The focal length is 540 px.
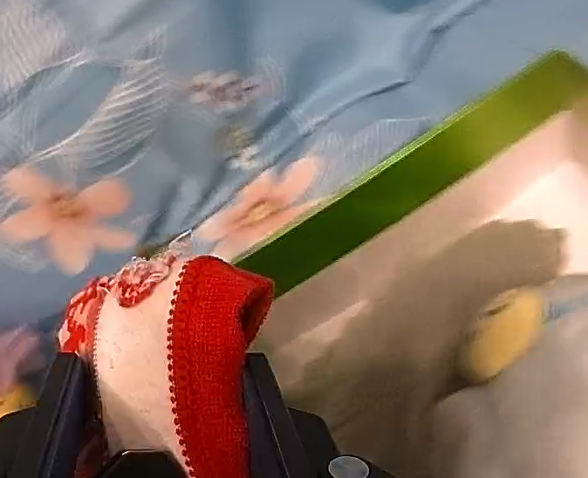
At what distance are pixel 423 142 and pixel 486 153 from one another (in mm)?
35

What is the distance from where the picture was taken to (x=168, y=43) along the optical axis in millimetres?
283

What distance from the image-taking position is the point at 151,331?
10.2 cm

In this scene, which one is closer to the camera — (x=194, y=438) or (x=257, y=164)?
(x=194, y=438)

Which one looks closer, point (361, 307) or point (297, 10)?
point (361, 307)

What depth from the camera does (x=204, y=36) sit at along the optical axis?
0.295 metres

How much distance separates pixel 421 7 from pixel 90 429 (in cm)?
34.6

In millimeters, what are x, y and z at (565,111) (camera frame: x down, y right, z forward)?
(-56, 129, 222)

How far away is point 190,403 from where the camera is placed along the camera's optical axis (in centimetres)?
9.7

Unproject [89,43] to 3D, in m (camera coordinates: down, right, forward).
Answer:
(-0.111, -0.111, 0.272)

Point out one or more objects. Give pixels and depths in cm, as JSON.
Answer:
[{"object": "rolled cloth", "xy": [174, 401], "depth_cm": 9.7}]

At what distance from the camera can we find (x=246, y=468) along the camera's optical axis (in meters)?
0.100

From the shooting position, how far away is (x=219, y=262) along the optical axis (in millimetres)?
119

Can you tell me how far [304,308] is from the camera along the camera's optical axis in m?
0.250

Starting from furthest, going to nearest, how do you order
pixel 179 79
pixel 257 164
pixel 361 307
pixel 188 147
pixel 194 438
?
pixel 257 164 > pixel 188 147 > pixel 179 79 > pixel 361 307 > pixel 194 438

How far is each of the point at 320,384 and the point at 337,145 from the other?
6.24 inches

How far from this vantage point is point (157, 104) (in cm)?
29.5

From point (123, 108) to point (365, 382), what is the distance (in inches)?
7.74
